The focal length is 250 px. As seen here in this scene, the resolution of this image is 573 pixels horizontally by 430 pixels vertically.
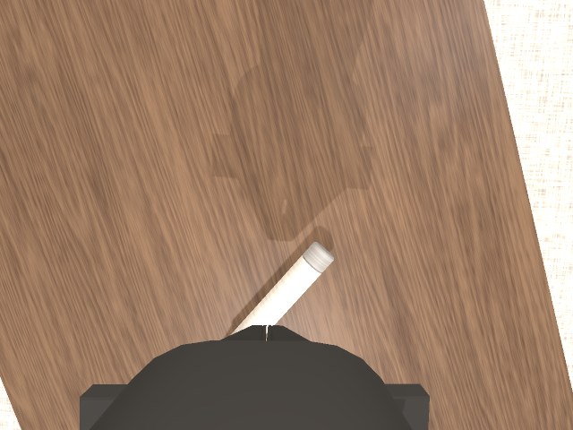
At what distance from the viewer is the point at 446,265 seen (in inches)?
7.04

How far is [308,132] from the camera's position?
0.574 feet

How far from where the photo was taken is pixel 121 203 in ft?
0.606

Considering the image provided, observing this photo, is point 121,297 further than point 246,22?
Yes

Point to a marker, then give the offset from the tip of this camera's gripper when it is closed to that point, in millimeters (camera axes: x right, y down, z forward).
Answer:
(289,288), offset (12, -13, 34)

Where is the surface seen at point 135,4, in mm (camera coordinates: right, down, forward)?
(-105, -146, 172)

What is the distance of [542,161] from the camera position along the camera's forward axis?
171mm

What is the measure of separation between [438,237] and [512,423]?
15.3 centimetres

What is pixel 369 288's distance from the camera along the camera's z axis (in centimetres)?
18.2

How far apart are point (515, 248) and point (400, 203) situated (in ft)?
0.285

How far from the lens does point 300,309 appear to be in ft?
0.610

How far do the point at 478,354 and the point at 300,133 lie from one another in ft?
0.680

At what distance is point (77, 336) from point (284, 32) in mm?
275

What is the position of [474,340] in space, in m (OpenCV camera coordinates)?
(0.138, 0.092, 0.182)

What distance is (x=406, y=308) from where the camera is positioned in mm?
183

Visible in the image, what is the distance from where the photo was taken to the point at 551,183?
0.563 ft
